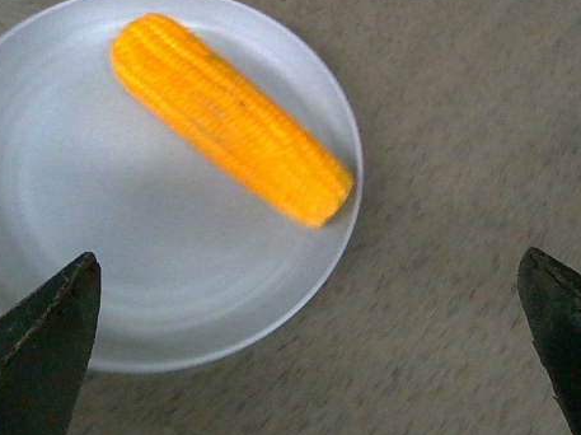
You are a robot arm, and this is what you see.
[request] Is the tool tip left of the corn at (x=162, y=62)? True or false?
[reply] False
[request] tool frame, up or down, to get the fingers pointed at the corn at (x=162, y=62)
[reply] down
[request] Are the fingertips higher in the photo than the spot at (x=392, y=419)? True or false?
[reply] True
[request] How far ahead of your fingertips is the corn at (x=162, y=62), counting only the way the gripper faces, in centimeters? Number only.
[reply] 18.3
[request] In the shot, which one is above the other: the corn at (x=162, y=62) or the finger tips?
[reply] The corn at (x=162, y=62)
